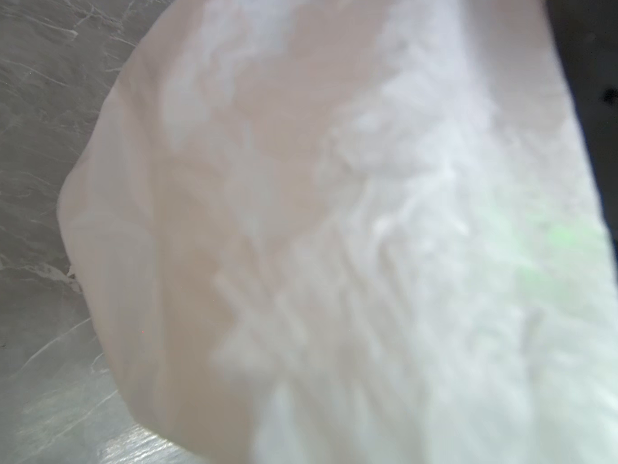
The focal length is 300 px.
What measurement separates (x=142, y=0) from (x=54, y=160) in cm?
13.0

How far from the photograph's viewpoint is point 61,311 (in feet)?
0.682

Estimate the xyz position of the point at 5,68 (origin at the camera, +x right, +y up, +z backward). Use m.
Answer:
(-0.193, 0.098, -0.206)

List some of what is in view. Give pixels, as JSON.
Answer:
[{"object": "bag", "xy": [351, 241]}]

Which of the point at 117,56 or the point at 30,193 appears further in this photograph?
the point at 117,56

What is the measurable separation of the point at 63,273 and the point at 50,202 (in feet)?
0.146

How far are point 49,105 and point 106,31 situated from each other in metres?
0.064

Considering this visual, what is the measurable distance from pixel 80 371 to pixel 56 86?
0.179 meters

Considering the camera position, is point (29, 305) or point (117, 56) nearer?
point (29, 305)

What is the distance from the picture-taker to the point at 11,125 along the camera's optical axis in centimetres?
20.5

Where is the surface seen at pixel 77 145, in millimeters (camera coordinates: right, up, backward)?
(-156, 55, -216)

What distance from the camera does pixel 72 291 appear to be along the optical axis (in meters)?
0.210

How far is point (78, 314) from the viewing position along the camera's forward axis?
0.211 m

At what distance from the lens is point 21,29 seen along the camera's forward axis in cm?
21.0

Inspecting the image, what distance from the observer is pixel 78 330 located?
21.0 cm

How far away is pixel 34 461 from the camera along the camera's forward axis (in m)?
0.199

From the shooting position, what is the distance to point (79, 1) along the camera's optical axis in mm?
222
